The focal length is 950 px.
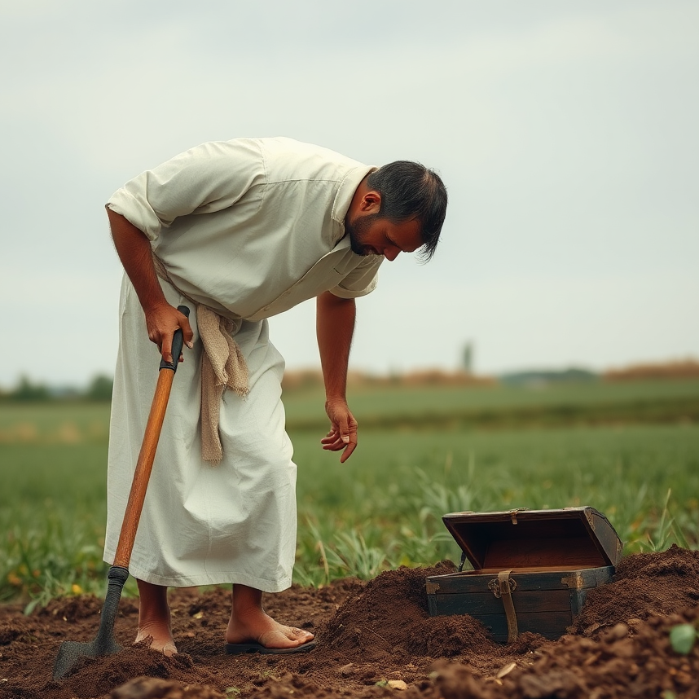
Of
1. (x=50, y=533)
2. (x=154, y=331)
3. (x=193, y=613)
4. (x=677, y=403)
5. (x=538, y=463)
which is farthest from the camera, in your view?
(x=677, y=403)

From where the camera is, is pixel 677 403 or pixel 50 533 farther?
pixel 677 403

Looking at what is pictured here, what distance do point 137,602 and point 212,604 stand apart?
46 centimetres

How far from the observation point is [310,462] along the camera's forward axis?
39.3ft

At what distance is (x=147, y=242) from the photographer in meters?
3.29

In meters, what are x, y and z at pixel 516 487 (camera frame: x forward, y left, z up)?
(6.43, -1.12, -0.93)

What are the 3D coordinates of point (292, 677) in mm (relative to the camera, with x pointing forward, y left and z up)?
(2518, 150, -869)

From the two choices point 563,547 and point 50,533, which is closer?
point 563,547

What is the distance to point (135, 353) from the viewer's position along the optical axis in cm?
345

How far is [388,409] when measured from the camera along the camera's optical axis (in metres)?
28.9

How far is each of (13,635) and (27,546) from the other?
1331 mm

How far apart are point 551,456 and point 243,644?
7161 mm

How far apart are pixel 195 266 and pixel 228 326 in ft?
0.92

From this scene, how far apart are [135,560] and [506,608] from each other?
4.28 feet

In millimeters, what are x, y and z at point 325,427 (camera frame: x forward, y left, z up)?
(26165, 662, -2135)

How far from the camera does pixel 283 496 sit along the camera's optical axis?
3411 millimetres

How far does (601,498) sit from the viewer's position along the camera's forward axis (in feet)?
18.5

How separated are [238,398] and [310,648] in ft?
3.00

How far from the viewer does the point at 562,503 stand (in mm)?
5445

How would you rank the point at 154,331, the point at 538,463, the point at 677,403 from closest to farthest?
the point at 154,331 < the point at 538,463 < the point at 677,403

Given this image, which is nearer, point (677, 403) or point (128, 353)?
point (128, 353)

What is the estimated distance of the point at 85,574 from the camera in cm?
512

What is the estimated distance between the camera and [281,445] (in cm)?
345
